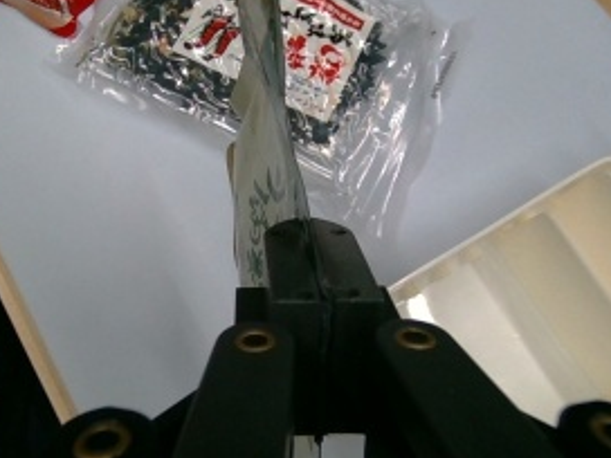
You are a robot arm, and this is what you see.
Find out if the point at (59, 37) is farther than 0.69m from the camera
No.
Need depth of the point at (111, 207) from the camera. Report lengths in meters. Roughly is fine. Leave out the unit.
0.32
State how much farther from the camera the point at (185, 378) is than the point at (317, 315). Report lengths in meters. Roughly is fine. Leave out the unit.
0.22
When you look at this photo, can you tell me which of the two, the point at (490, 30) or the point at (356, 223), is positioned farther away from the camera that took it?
point at (490, 30)
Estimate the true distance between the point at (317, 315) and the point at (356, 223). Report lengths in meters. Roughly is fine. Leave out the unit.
0.26
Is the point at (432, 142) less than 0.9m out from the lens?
Yes.
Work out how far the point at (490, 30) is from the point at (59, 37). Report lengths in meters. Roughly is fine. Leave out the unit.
0.34
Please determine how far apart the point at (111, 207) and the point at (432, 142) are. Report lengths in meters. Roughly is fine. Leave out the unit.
0.23
